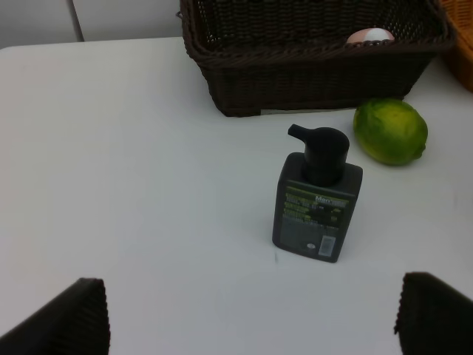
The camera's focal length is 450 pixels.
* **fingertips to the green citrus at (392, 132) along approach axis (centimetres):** 33.9
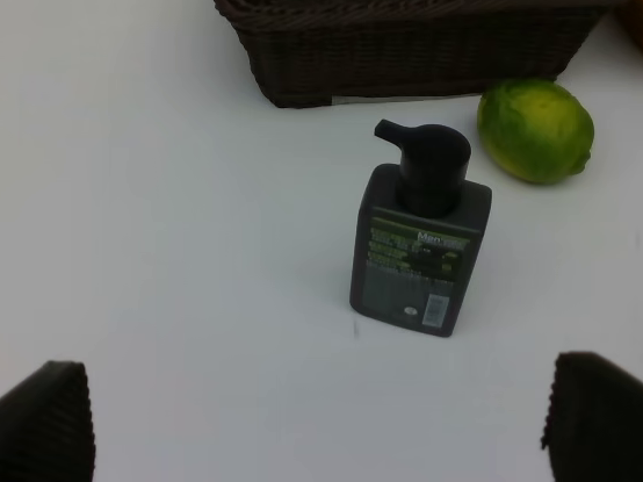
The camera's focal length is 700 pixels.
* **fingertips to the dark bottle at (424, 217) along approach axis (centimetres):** 21.4
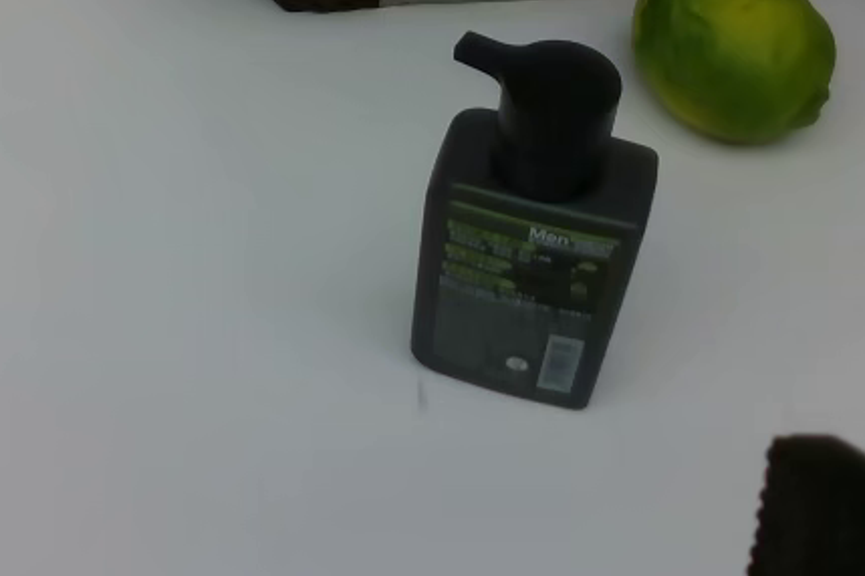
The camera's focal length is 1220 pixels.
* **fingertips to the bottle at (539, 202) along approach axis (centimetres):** 21.4
